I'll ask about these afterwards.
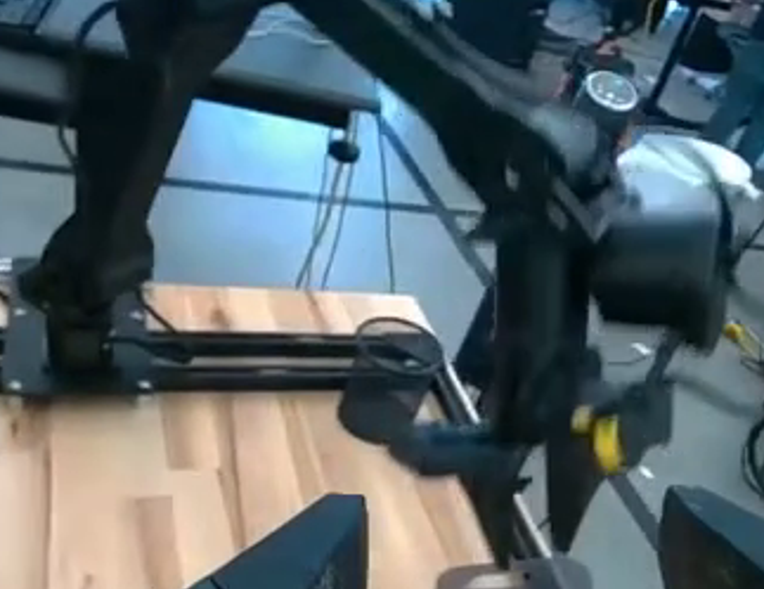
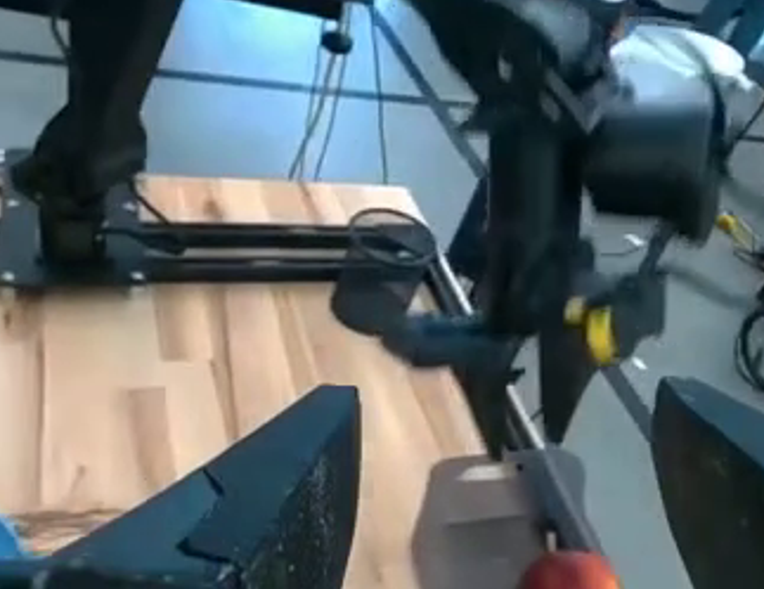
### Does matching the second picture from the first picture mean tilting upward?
no

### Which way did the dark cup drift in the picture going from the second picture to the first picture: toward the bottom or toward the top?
toward the bottom

